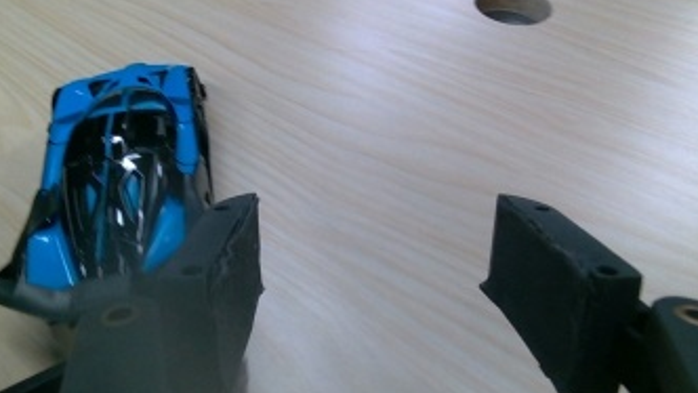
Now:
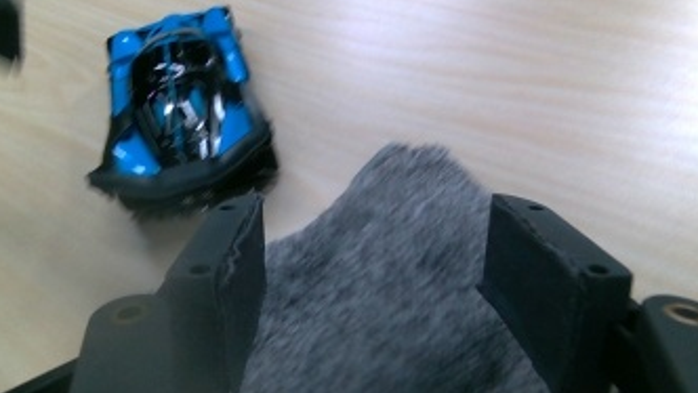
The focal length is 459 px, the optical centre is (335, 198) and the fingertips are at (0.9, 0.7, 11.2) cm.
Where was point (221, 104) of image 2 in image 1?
[160, 197]
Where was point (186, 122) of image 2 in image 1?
[115, 217]
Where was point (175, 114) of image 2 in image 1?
[104, 206]
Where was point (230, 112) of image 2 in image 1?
[168, 208]
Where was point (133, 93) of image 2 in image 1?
[66, 168]
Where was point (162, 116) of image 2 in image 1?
[91, 206]
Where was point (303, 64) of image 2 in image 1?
[269, 138]
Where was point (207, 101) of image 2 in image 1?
[143, 192]
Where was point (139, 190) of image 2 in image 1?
[47, 311]
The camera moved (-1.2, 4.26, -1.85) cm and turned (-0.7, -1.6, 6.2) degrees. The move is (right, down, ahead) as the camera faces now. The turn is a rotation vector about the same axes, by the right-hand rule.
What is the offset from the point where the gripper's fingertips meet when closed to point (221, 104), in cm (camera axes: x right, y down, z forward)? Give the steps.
Same point in image 1: (160, 197)
Lens distortion: small
Without the rotation = (160, 197) rotated by (0.7, 1.6, -6.2) degrees = (175, 209)
Parallax in y = 209 - 104 = 105 px
Pixels from centre = 209 - 198 = 11 px
Depth = (focal length * move down - pixels from centre * move ahead) / parallax = (459 * 4.26 - 11 * (-1.85)) / 105 = (1955.34 - (-20.35)) / 105 = 1975.69 / 105 = 18.8 cm
Right of the camera = (x - centre x) * depth / focal length = (221 - 335) * 18.8 / 459 = -4.7 cm
Down from the camera = (y - centre y) * depth / focal length = (104 - 198) * 18.8 / 459 = -3.9 cm
From the fingertips = (right, down, depth) - fingertips = (-4.7, -3.9, 18.8) - (0.9, 0.7, 11.2) = (-5.6, -4.6, 7.6) cm
Between the fingers? no
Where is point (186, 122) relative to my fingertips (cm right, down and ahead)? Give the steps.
Same point in image 1: (115, 217)
Lens distortion: small
Without the rotation = (115, 217) rotated by (0.7, 1.6, -6.2) degrees = (134, 234)
Parallax in y = 234 - 122 = 112 px
Pixels from centre = 234 - 198 = 36 px
Depth = (focal length * move down - pixels from centre * move ahead) / parallax = (459 * 4.26 - 36 * (-1.85)) / 112 = (1955.34 - (-66.6)) / 112 = 2021.94 / 112 = 18.1 cm
Right of the camera = (x - centre x) * depth / focal length = (186 - 335) * 18.1 / 459 = -5.9 cm
Down from the camera = (y - centre y) * depth / focal length = (122 - 198) * 18.1 / 459 = -3.0 cm
From the fingertips = (right, down, depth) - fingertips = (-5.9, -3.0, 18.1) - (0.9, 0.7, 11.2) = (-6.8, -3.7, 6.9) cm
Between the fingers? no
